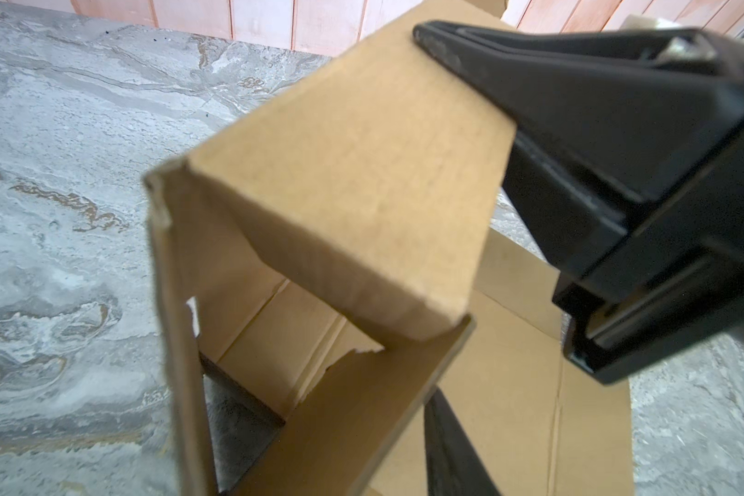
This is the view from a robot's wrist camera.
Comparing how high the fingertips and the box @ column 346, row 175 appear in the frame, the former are lower.
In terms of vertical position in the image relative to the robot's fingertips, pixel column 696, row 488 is further down.
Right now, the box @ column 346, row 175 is 2.9 inches from the gripper tips.
